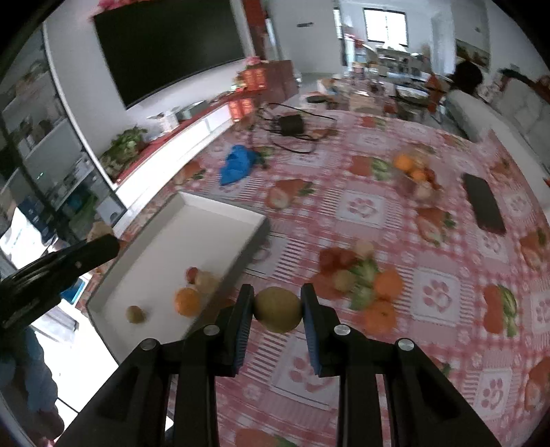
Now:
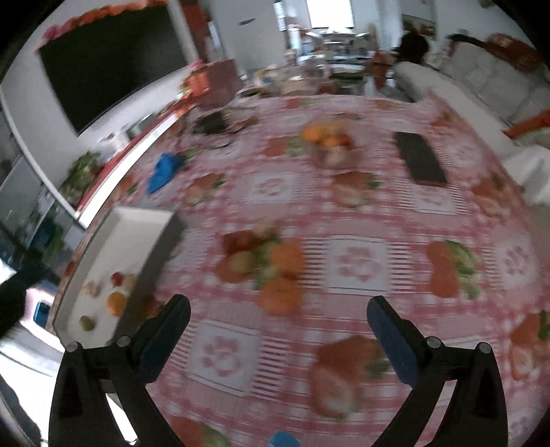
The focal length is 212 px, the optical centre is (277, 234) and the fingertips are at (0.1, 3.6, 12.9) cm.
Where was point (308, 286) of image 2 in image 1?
[399, 311]
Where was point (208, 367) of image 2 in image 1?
[295, 381]
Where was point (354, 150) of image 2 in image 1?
[439, 188]
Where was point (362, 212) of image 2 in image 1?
[440, 248]
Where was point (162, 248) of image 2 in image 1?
[250, 250]
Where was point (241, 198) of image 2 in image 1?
[333, 213]
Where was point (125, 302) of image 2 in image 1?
[202, 302]
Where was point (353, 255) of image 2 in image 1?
[434, 287]
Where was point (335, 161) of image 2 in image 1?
[423, 196]
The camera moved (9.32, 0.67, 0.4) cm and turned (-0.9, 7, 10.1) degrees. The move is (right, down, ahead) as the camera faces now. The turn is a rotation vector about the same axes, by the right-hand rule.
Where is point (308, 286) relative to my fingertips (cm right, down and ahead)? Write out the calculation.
Match in image 1: (399, 311)
Lens distortion: too large to triangulate
Depth ≈ 21.6 cm
Right of the camera ≈ 3.3 cm
Down from the camera ≈ 5.5 cm
Offset = (right, down, depth) - fingertips = (3.3, 5.5, 21.6) - (0.1, 3.6, 12.9) = (3.2, 1.9, 8.7) cm
Is that point where the fingertips would close? no
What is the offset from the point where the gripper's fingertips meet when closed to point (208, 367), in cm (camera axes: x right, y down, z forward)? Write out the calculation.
Match in image 1: (295, 381)
Lens distortion: too large to triangulate
Depth ≈ 18.0 cm
Right of the camera ≈ -7.0 cm
Down from the camera ≈ 13.7 cm
Offset = (right, down, depth) - fingertips = (-7.0, 13.7, 18.0) - (0.1, 3.6, 12.9) = (-7.1, 10.1, 5.1) cm
Is that point where the fingertips would close? no
